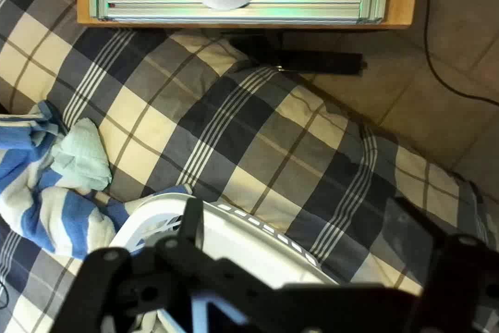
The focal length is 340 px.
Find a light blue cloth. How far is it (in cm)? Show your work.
Pixel: (81, 162)
Endpoints: (64, 137), (109, 182)
Span in the image = sqrt((109 - 64)**2 + (182 - 137)**2) = 64 px
Physical span ~ 13.5 cm
Distance = focal length * physical span / span in the image = 340 * 13.5 / 64 = 71.7 cm
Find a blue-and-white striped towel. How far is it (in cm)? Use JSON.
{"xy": [52, 213], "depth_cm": 74.7}
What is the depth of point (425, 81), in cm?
110.8
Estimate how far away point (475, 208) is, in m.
0.76
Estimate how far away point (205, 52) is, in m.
0.76
